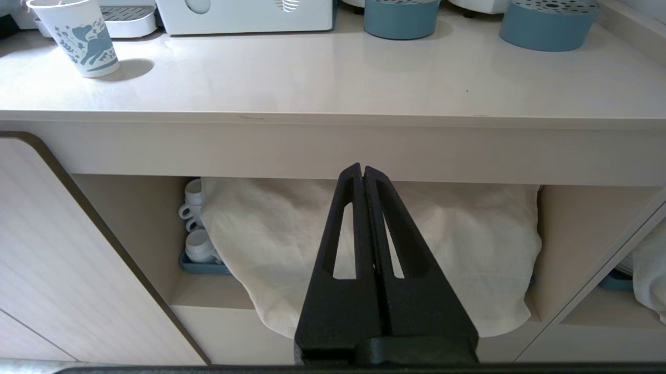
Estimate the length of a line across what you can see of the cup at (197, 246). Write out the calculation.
Real size: about 7.9 cm
Edge pixels: (191, 232), (206, 263)
Size in the image = sqrt((206 - 191)^2 + (263 - 232)^2) = 34 px
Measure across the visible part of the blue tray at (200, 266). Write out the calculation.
Real size: about 11.1 cm
Edge pixels: (179, 259), (225, 275)
Size in the image = sqrt((225 - 179)^2 + (275 - 259)^2) = 49 px
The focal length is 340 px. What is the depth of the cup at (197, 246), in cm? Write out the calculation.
Distance from the camera = focal length * real size / size in the image = 340 * 7.9 / 34 = 79.0 cm
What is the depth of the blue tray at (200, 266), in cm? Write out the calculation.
Distance from the camera = focal length * real size / size in the image = 340 * 11.1 / 49 = 77.0 cm
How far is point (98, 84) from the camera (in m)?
0.448
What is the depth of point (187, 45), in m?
0.540
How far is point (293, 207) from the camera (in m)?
0.701
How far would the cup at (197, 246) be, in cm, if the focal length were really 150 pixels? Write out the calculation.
Distance from the camera = focal length * real size / size in the image = 150 * 7.9 / 34 = 34.9 cm
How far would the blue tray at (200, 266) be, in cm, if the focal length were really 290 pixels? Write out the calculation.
Distance from the camera = focal length * real size / size in the image = 290 * 11.1 / 49 = 65.7 cm
